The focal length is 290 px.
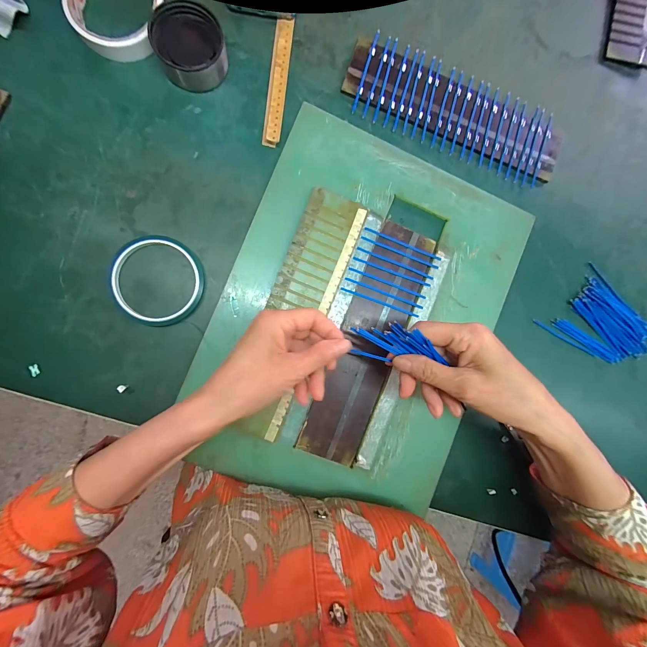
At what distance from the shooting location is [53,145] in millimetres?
289

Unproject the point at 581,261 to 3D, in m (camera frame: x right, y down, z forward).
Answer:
(0.320, -0.077, 0.361)

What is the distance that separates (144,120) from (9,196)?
0.484ft

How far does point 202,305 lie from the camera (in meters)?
0.304

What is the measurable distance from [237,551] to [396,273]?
28.6 cm

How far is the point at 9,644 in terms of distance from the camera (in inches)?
6.62

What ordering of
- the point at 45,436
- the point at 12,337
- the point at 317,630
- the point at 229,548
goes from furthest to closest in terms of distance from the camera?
the point at 45,436
the point at 12,337
the point at 229,548
the point at 317,630

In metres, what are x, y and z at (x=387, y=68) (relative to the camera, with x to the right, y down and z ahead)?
(0.071, -0.281, 0.321)

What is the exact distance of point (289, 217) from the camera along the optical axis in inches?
12.30

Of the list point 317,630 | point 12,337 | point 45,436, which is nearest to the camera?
point 317,630

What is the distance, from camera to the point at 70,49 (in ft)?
0.947

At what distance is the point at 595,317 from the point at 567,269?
0.067 meters

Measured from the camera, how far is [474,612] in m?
0.206

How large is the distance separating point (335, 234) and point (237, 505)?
0.883 feet

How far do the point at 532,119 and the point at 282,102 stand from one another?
0.292 metres

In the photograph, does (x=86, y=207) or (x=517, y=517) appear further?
(x=517, y=517)

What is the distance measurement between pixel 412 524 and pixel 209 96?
465 mm

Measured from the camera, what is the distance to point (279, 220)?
1.023 feet

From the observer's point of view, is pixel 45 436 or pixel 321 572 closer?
pixel 321 572

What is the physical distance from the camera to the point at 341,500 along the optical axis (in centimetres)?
29.1

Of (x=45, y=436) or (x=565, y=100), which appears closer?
(x=565, y=100)

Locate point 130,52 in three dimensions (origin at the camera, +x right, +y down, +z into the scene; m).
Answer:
(-0.190, -0.268, 0.288)

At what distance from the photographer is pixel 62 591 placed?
0.208 meters
